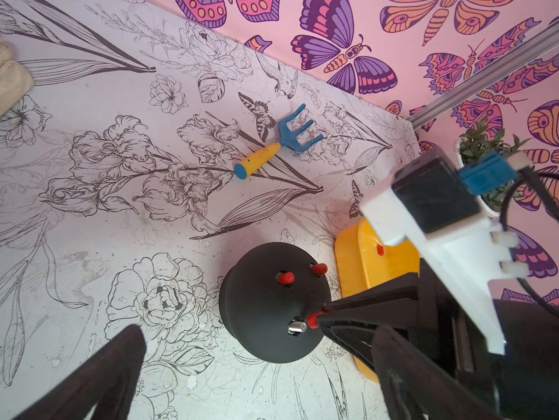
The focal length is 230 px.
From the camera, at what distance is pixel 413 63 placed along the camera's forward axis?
635mm

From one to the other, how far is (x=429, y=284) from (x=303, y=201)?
278 mm

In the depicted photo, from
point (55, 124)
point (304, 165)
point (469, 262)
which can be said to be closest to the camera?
point (469, 262)

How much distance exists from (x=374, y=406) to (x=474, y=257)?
369mm

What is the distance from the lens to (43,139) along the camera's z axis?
23.5 cm

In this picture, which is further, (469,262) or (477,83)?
(477,83)

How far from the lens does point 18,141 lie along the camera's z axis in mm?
222

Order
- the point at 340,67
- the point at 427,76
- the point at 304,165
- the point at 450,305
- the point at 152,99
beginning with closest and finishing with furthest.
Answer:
the point at 450,305
the point at 152,99
the point at 304,165
the point at 340,67
the point at 427,76

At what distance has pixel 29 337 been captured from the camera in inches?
7.46

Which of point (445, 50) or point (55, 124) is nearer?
point (55, 124)

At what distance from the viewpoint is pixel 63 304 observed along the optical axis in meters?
0.208

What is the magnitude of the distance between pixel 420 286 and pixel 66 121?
1.247ft

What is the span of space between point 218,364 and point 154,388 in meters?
0.068

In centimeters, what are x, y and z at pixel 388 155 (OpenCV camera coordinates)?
(29.0, -13.9, 65.9)

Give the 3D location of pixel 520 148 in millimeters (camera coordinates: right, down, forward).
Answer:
(606, -146, 648)

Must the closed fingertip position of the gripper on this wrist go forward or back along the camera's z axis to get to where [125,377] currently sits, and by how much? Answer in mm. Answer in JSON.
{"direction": "back", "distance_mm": 18}

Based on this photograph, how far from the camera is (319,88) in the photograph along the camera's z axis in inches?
22.58

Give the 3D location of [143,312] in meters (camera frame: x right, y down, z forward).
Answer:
(-0.148, 0.104, 0.244)

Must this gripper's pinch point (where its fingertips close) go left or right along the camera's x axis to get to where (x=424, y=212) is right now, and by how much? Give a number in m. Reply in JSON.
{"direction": "right", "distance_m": 0.079}

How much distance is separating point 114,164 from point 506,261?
1.147ft

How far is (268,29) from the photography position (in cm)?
48.1

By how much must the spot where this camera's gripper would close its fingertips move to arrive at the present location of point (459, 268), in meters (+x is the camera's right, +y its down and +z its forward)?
(0.097, -0.022, 0.029)

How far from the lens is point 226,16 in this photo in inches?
17.43

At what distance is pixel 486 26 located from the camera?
0.577 m

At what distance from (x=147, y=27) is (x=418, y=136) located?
85.3 centimetres

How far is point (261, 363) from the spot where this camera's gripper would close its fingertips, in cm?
24.5

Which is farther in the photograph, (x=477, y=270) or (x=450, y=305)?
(x=450, y=305)
